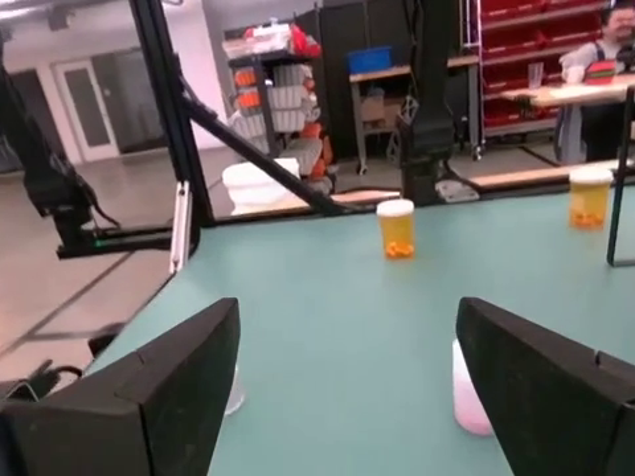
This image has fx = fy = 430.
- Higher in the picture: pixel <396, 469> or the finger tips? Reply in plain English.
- The finger tips are higher in the picture.
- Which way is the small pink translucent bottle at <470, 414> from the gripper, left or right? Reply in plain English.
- Confirmed: right.
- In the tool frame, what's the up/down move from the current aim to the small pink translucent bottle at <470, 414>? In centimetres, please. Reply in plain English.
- 15 cm down relative to the gripper axis.
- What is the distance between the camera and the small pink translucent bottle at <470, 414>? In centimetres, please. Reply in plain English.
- That's 27 cm.
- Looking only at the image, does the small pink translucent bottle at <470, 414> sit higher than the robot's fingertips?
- No.
